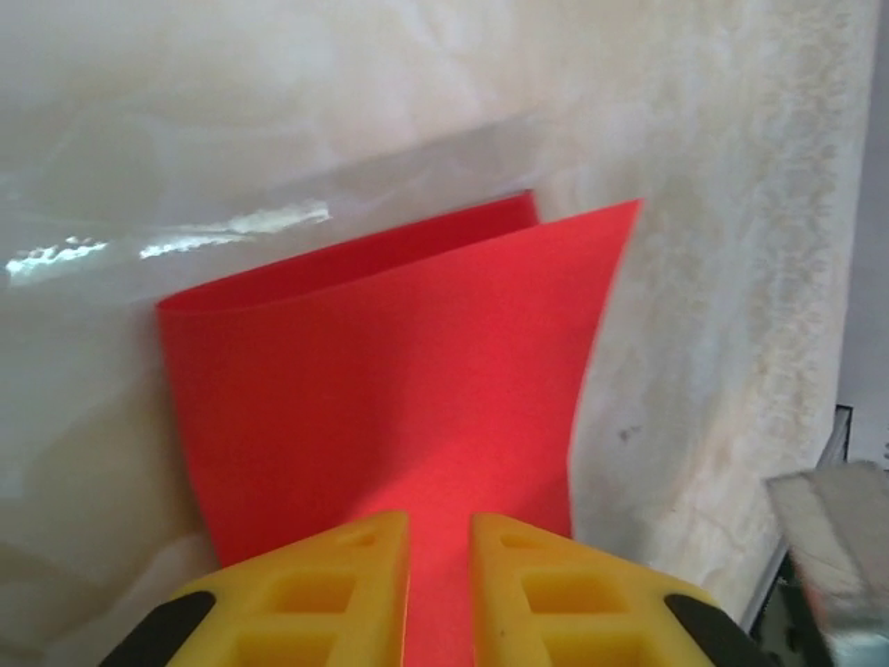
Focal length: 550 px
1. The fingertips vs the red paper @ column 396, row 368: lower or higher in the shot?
In the shot, the fingertips appear lower than the red paper @ column 396, row 368.
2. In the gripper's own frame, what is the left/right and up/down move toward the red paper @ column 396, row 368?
To center the red paper @ column 396, row 368 on the tool axis, the gripper moves 0.8 cm left and 2.1 cm up.
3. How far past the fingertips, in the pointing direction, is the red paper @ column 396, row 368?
Ignoring sideways offset, the red paper @ column 396, row 368 is ahead of the fingertips along the tool axis by 2.3 cm.
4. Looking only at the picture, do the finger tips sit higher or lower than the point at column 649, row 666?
The finger tips are higher in the picture.
